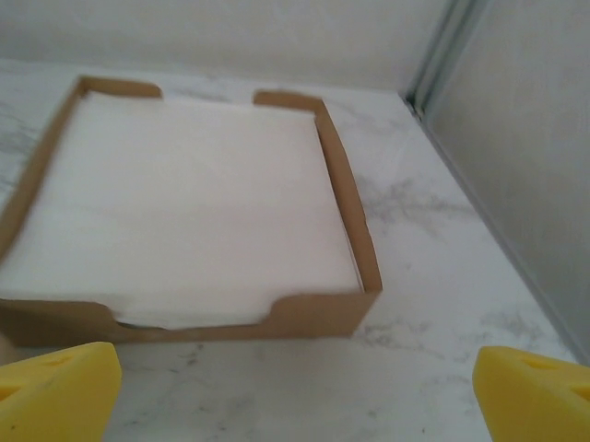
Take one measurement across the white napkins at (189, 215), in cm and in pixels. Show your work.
Physical size ≈ 19.5 cm
Edges: (35, 203), (342, 227)
Apparent size = √((342 − 35)² + (227 − 203)²) = 308 px
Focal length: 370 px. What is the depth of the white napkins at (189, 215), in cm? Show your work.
Depth = focal length × physical size / apparent size = 370 × 19.5 / 308 = 23.4 cm
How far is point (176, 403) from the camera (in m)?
0.199
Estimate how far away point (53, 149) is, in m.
0.247
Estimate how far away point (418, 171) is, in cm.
38.9
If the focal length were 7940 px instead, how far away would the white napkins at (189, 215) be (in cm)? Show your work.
Depth = focal length × physical size / apparent size = 7940 × 19.5 / 308 = 502.7 cm
